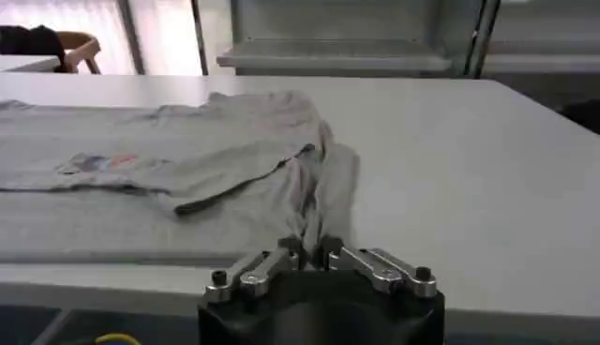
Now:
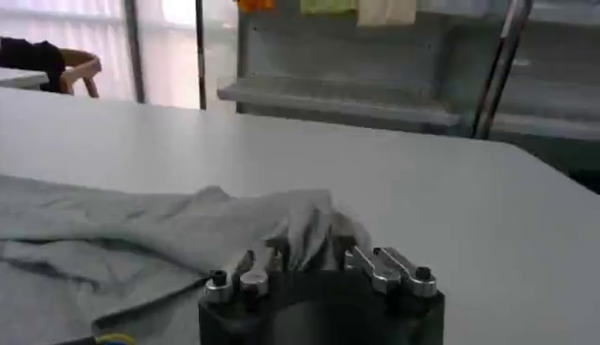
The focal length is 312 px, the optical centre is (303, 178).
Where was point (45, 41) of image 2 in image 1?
[41, 26]
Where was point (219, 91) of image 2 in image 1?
[219, 58]
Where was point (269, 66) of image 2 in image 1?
[264, 29]
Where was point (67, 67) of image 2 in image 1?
[67, 50]
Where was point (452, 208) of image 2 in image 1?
[431, 133]
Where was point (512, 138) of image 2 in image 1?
[507, 78]
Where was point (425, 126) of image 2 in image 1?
[419, 72]
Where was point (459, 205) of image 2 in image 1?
[437, 131]
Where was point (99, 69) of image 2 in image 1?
[99, 49]
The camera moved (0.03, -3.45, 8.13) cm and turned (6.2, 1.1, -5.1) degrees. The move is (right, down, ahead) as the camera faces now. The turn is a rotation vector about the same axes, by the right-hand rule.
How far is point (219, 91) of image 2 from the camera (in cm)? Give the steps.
Same point in image 1: (219, 58)
Lens distortion: small
Without the rotation = (219, 58) rotated by (-6.2, -1.1, 5.1) degrees = (225, 88)
Shift in x = 225 - 219 = 6 px, too small to triangulate
Depth ~ 116.1 cm
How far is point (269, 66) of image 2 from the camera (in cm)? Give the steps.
Same point in image 1: (264, 29)
Lens distortion: small
Without the rotation = (264, 29) rotated by (-6.2, -1.1, 5.1) degrees = (271, 65)
Shift in x = 271 - 269 = 2 px, too small to triangulate
Depth ~ 147.4 cm
